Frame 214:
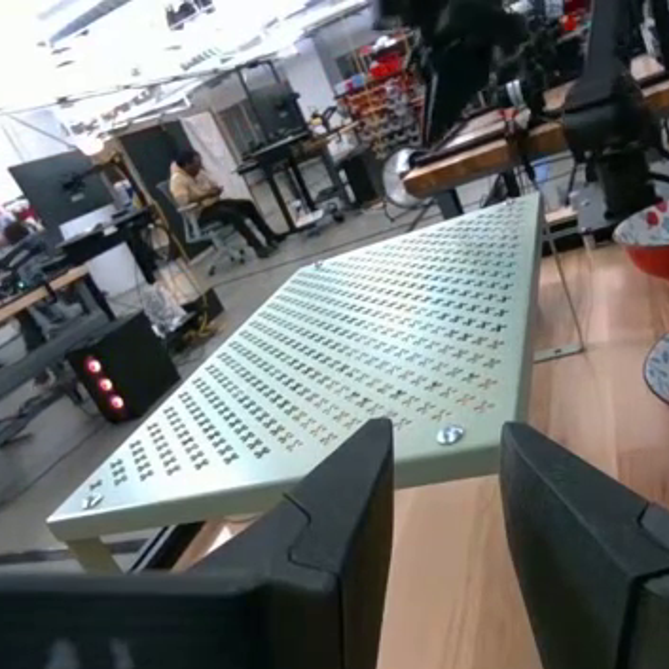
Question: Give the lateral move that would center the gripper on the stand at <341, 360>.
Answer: 1.6 inches left, approximately.

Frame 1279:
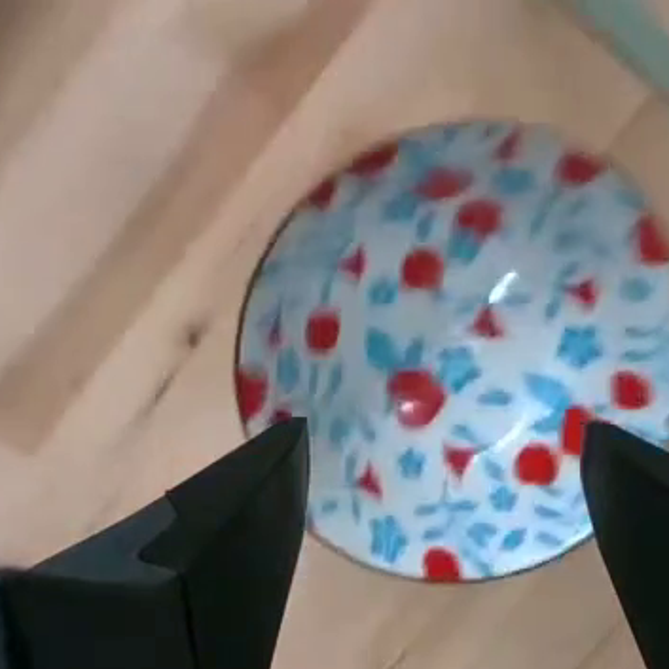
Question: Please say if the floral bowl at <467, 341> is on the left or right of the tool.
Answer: Right, I think.

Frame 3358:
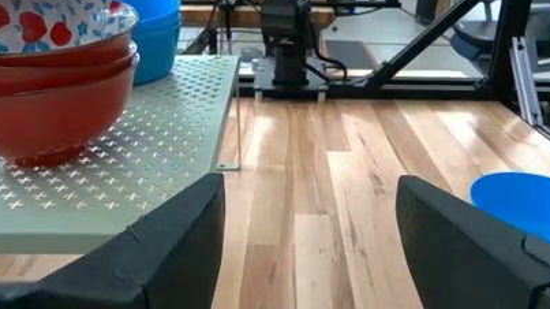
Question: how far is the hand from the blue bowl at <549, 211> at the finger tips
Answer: Roughly 16.0 inches.

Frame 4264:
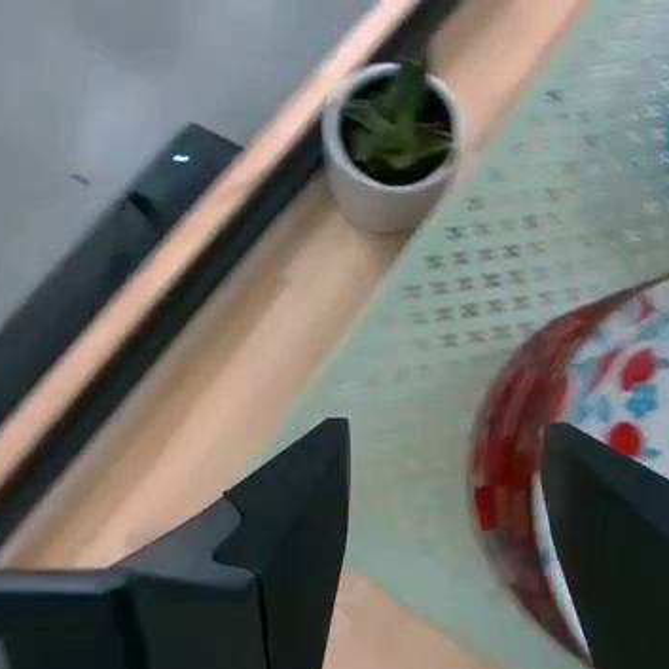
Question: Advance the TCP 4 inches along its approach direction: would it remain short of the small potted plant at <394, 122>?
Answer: yes

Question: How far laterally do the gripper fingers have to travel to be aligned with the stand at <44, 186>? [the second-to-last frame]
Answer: 5.3 inches left.

